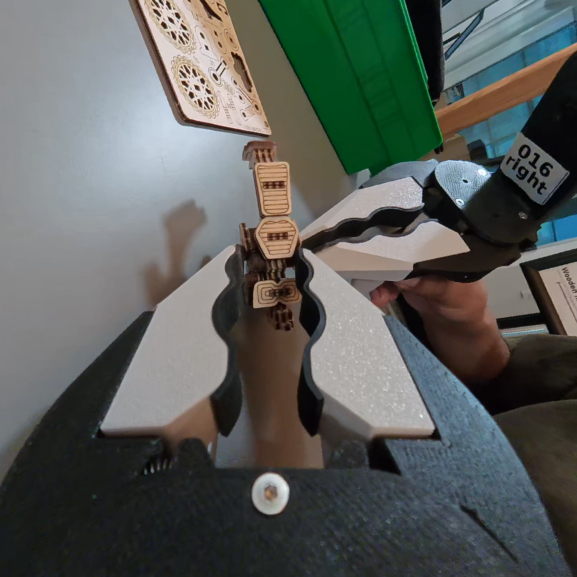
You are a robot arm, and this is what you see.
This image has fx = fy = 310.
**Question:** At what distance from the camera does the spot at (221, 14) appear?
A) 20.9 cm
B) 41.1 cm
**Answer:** A

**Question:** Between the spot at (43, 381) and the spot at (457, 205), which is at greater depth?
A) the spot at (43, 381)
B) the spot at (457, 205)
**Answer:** B

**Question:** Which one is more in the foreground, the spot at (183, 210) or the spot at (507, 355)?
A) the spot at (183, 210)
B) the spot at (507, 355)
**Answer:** A

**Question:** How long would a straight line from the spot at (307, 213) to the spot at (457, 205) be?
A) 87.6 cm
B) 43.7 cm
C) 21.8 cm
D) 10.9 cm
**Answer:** D

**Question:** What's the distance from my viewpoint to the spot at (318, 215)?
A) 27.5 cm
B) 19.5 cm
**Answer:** A

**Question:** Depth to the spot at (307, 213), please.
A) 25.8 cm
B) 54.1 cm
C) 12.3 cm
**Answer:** A

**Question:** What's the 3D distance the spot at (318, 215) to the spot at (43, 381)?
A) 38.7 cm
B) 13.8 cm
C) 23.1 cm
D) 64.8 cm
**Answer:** C

